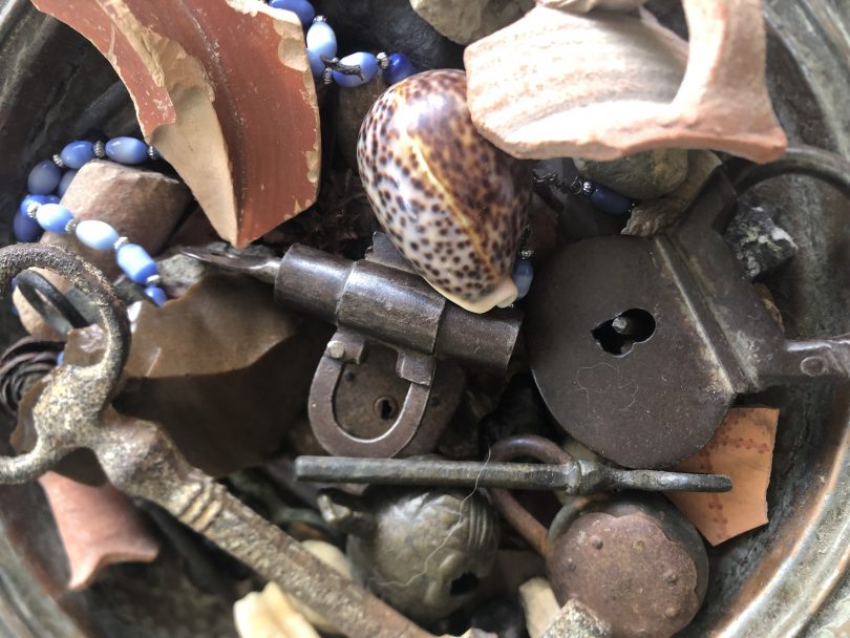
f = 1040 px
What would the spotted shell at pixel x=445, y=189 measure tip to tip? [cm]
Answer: 6.9 cm
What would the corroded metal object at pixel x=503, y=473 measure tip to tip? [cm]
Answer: 13.1 cm
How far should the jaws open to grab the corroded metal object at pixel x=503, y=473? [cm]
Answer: 1.3 cm
